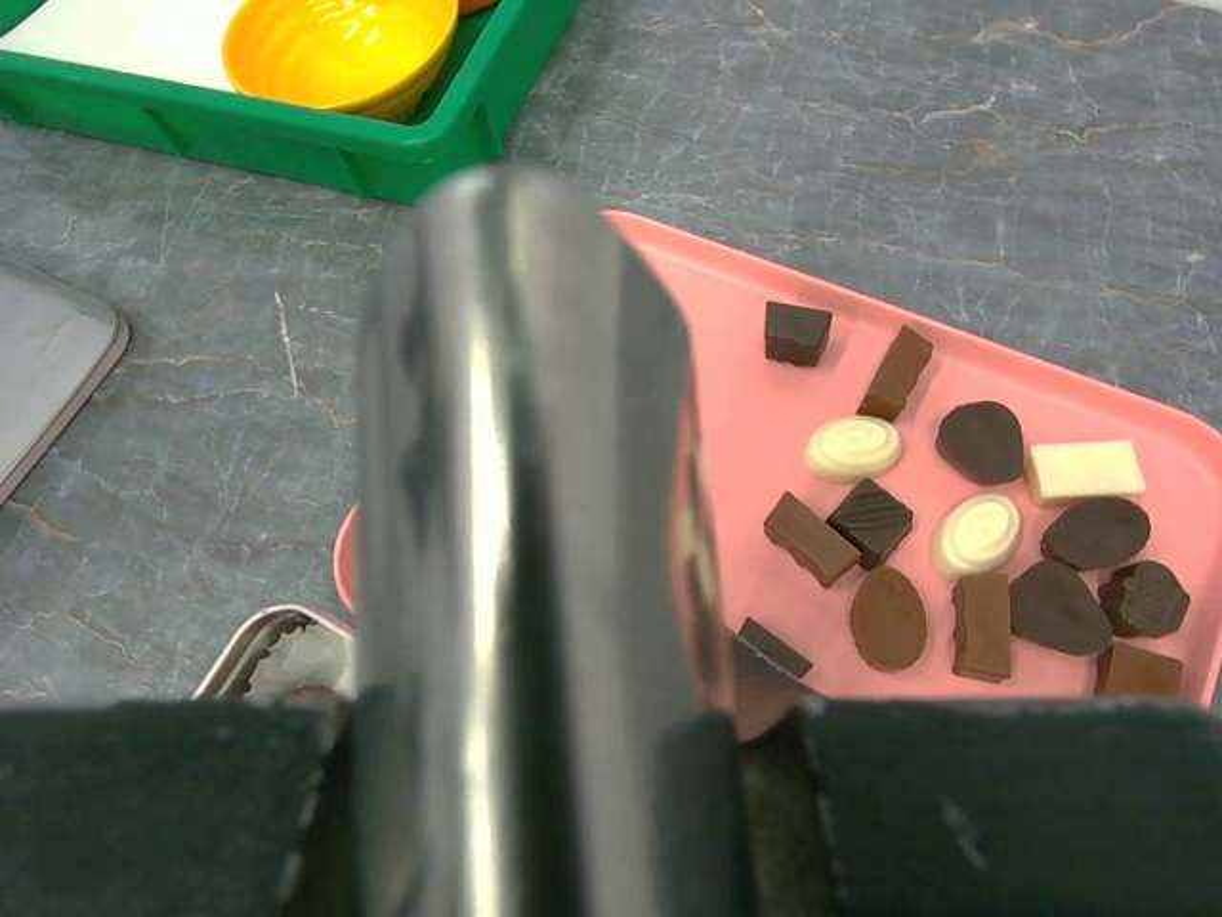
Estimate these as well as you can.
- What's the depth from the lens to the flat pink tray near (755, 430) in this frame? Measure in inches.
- Its depth is about 12.3 inches.
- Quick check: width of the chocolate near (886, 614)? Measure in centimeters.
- Approximately 2.5 centimeters.
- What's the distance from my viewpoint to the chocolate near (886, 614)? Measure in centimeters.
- I'd say 26.2 centimeters.
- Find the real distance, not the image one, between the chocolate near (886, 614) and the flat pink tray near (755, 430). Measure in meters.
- Roughly 0.091 meters.
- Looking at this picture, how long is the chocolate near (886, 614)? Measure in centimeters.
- Around 3.6 centimeters long.
